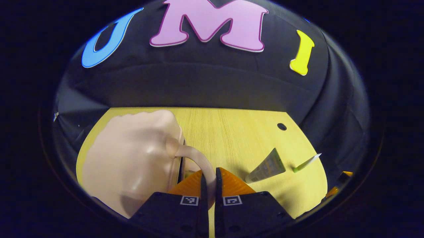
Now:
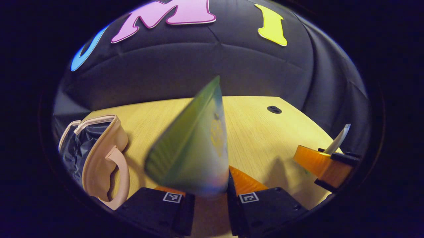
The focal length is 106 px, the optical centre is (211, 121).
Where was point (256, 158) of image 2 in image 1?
hidden
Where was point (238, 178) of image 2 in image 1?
on the gripper
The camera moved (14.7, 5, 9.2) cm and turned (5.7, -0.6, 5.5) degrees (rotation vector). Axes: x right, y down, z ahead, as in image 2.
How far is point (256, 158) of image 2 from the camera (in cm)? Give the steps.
Match in image 1: hidden, so can't triangulate
Estimated depth ≈ 19.0 cm
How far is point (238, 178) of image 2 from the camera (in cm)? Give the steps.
Match in image 1: it moves with the camera, so can't triangulate
Estimated depth ≈ 9.6 cm
